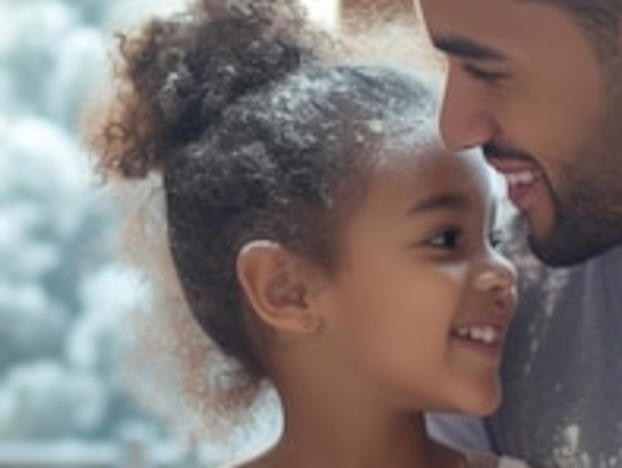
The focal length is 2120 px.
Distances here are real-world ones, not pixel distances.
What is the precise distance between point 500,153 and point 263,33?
0.27m

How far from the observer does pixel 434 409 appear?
148cm

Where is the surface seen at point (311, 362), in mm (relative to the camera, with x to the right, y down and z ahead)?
(0, 94, 1547)

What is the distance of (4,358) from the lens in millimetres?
3123

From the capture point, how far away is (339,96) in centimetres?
156

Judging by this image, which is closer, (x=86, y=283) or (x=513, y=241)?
(x=513, y=241)

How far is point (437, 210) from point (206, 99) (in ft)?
0.68

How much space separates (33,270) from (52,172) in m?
0.15

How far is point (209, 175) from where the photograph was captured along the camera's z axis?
1578 millimetres

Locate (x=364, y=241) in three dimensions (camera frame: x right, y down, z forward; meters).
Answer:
(0.04, 0.01, 1.51)

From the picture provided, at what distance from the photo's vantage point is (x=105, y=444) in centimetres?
311

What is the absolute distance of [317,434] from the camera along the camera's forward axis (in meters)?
1.53

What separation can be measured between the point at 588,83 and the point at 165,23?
37cm

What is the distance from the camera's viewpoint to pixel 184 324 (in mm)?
1684

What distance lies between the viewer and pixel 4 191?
3138 mm

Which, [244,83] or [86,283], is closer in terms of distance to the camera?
[244,83]

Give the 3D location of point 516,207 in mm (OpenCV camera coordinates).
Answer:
(143, -19, 1479)

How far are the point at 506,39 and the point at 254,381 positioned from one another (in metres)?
0.38

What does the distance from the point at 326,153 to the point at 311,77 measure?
79mm

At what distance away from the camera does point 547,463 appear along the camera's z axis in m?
1.55
